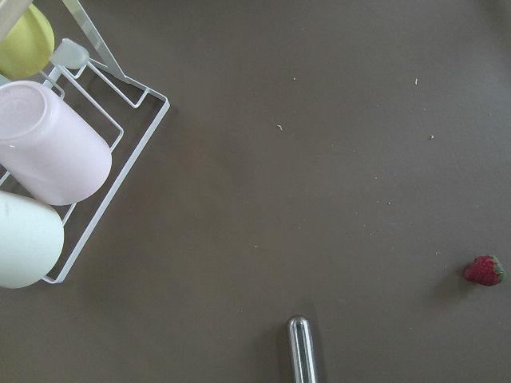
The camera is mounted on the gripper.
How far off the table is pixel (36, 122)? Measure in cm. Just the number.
15.7

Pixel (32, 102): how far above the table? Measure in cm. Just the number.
15.6

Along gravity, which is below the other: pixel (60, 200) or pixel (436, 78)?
pixel (436, 78)

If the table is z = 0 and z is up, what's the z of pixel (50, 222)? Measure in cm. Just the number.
9.5

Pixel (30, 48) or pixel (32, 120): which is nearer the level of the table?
pixel (30, 48)

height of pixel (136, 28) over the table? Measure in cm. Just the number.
0.0

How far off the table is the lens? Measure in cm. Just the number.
40.2

